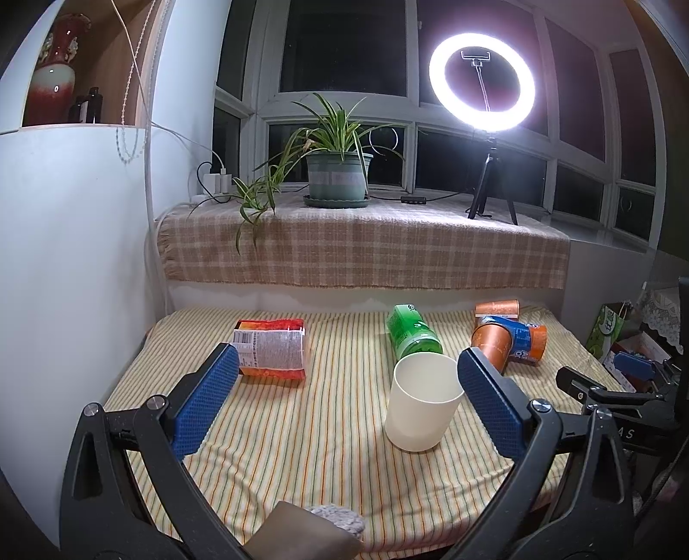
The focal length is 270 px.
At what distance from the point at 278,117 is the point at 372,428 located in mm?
1196

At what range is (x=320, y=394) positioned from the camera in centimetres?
32.2

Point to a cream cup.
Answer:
[424, 401]

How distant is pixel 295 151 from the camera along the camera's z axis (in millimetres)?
454

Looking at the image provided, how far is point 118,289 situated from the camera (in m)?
0.347

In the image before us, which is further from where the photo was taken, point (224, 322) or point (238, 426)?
point (224, 322)

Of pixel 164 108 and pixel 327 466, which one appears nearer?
pixel 327 466

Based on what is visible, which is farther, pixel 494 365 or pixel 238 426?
pixel 494 365

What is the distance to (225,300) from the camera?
50.8cm

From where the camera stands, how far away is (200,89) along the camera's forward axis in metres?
0.508

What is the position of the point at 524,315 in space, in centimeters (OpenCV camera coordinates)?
(40.1, 9.6, 49.2)

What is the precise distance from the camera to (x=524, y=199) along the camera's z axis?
122.6 centimetres

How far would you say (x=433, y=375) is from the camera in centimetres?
26.3

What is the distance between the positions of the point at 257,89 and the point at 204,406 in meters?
1.285

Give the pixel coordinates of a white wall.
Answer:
(65, 259)

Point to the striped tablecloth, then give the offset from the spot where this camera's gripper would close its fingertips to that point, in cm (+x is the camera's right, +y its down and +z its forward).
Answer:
(302, 431), offset (-5.0, 14.8, 13.3)

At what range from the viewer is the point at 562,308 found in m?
0.550

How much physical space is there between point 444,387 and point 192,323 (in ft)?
1.477

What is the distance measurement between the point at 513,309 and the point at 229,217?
0.545 metres

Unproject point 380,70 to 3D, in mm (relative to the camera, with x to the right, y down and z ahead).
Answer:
(159, -943, 965)
